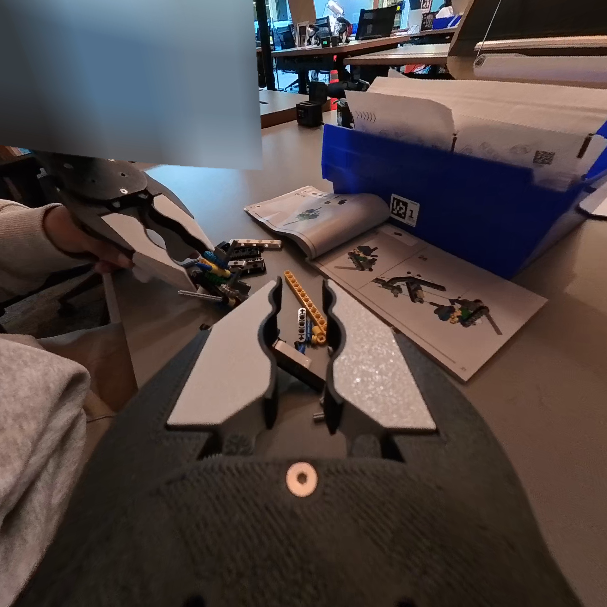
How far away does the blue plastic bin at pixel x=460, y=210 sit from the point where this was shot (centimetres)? 24.9 centimetres
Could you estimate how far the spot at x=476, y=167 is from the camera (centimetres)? 21.6 centimetres
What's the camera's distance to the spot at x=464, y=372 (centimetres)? 18.8 centimetres
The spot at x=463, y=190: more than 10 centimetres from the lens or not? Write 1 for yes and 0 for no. 1
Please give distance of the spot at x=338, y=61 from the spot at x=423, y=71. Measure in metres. 1.789 metres
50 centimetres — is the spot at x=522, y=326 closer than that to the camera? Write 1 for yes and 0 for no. 1
